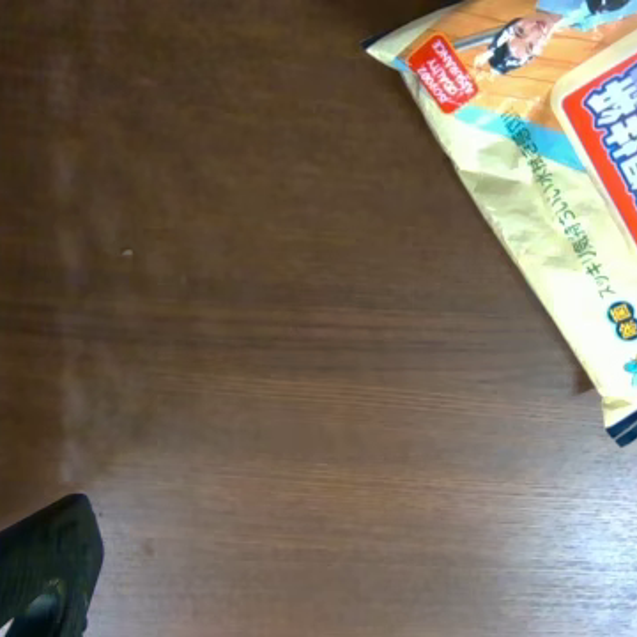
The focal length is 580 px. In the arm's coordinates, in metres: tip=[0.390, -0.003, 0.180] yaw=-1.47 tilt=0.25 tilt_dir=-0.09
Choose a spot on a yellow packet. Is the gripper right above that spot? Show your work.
Yellow packet: at (579, 103)
Where the gripper would land: (366, 308)
Gap right in the image ≈ 0.087 m
Gap up in the image ≈ 0.091 m
Image right, in the arm's axes = (cos(yaw), sin(yaw)) = (cos(-1.47), sin(-1.47)) = (0.101, -0.995)
Image up, in the arm's axes = (-sin(yaw), cos(yaw)) = (0.995, 0.101)
Move = gap right · image right + gap up · image up = 0.087 · (0.101, -0.995) + 0.091 · (0.995, 0.101) = (0.099, -0.077) m
Target = tip + move = (0.390, -0.003) + (0.099, -0.077) = (0.489, -0.080) m
Distance to move = √(0.099² + (-0.077)²) = 0.125 m
Lined up (within 0.02 m)? 0.125 ≥ 0.02, so no
